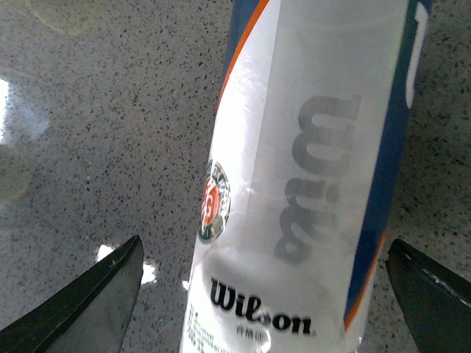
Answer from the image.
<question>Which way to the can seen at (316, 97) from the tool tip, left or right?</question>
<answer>right</answer>
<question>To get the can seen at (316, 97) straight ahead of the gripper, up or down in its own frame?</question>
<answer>up</answer>
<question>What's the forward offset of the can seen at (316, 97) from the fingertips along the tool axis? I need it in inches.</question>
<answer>0.2</answer>
